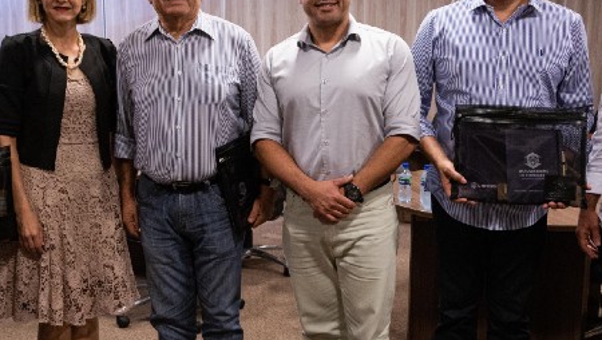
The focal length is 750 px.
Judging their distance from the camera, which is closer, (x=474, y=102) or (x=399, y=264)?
(x=474, y=102)

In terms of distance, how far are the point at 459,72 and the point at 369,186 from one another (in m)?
0.42

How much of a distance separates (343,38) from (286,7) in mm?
4886

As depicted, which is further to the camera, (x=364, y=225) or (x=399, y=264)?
(x=399, y=264)

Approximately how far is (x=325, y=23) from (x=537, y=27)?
58cm

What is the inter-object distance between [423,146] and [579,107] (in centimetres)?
45

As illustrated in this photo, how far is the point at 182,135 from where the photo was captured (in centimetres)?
222

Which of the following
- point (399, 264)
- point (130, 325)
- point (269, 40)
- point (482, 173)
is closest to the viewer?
point (482, 173)

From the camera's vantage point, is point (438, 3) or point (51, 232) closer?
point (51, 232)

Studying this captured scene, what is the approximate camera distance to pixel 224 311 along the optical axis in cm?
235

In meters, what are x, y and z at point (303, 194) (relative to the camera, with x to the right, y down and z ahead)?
(0.01, 0.07, 2.06)

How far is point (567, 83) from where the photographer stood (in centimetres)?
212

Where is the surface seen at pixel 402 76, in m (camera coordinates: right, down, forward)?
(0.28, -0.26, 2.08)

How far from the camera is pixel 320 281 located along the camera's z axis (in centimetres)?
217

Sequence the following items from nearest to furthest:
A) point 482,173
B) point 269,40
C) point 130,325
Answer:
point 482,173 < point 130,325 < point 269,40

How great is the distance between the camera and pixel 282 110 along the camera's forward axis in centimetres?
213

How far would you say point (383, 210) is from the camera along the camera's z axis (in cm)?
211

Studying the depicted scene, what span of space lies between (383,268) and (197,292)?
651 millimetres

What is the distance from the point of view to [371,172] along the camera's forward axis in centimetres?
204

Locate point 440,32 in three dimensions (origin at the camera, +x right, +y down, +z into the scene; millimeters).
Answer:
(402, -393, 2174)

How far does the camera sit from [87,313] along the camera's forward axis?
2.28 m

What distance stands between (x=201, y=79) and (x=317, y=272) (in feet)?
2.17

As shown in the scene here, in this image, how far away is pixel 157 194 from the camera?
7.53 ft
